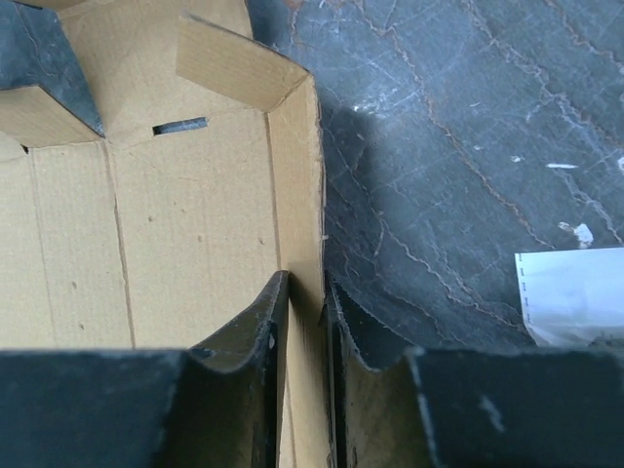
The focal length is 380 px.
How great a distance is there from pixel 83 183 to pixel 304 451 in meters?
0.166

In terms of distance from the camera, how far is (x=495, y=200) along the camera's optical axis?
128mm

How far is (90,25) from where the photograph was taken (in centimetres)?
18.0

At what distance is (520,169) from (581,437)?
113mm

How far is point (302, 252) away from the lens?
0.136m

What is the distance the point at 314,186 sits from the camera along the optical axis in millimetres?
123

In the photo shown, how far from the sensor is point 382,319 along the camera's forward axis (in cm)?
14.7

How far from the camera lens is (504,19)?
4.80 inches

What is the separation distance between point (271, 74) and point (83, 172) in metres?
0.121

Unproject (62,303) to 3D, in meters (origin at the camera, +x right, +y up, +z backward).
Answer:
(-0.133, -0.037, -0.203)

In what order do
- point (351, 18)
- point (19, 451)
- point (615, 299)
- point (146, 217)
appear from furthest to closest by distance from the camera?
point (146, 217) → point (351, 18) → point (615, 299) → point (19, 451)

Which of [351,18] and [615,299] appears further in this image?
[351,18]

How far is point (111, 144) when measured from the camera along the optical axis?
7.26 inches

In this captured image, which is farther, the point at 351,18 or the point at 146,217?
the point at 146,217

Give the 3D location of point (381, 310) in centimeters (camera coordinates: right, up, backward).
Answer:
(2.8, -2.9, -14.7)

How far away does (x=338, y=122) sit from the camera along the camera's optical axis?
0.145m

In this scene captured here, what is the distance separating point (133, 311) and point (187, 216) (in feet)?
0.194
